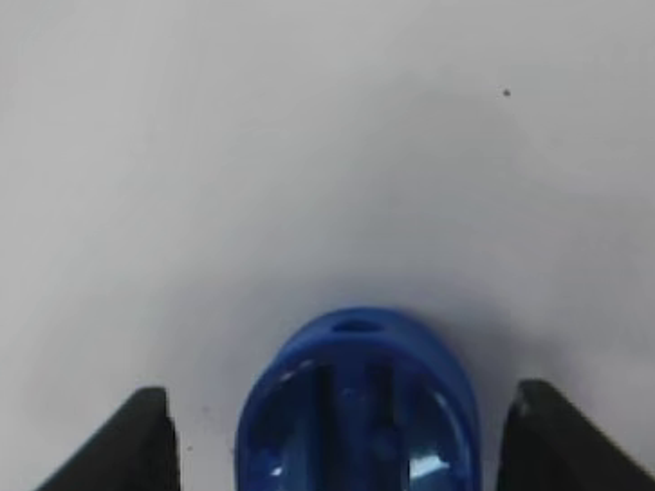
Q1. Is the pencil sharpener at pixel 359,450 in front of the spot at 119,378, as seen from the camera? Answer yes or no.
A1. yes

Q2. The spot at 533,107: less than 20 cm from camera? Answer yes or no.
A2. yes

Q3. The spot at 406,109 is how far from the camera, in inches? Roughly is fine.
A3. It's about 5 in away.

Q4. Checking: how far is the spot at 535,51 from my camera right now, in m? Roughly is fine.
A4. It's roughly 0.13 m from the lens.

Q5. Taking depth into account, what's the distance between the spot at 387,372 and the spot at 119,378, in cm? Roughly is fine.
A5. Best guess: 5 cm.

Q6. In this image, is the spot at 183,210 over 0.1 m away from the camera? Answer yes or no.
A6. yes

